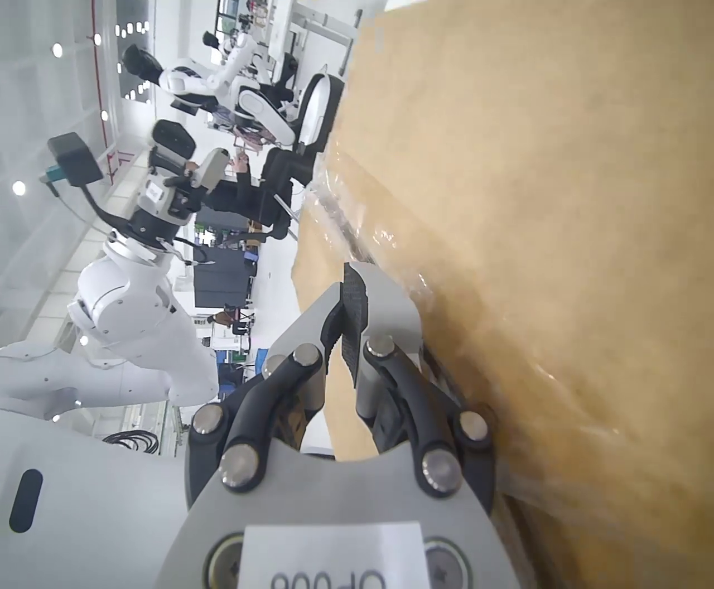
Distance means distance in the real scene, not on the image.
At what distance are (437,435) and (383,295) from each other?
0.171ft

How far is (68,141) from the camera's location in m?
0.249

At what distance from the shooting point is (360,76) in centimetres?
17.6

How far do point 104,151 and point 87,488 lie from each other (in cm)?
767.1

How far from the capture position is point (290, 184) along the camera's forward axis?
1803 millimetres

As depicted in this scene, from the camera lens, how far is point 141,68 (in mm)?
1549

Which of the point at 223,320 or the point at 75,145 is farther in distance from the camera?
the point at 223,320

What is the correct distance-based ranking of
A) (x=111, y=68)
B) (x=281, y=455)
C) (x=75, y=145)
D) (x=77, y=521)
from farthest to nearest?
(x=111, y=68) → (x=77, y=521) → (x=75, y=145) → (x=281, y=455)

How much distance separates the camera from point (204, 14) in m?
4.387

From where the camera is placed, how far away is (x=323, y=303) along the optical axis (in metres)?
0.113

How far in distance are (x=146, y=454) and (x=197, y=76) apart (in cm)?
195.0

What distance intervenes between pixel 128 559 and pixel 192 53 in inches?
270.81

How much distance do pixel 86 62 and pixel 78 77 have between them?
366 mm

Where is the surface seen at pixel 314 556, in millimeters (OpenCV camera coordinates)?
(-5, 46, 43)

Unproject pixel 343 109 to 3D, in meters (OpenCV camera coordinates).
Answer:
(-0.002, -0.134, 0.198)

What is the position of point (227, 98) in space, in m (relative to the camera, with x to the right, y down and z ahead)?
(-0.736, -1.179, 1.624)

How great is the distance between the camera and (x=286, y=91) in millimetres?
3321

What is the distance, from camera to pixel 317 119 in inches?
68.22

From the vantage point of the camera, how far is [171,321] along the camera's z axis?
1.289 feet

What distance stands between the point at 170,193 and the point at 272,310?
3438mm

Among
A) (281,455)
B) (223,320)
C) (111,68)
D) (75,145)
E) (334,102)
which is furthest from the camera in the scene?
(111,68)

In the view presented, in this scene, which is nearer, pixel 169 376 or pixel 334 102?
pixel 169 376
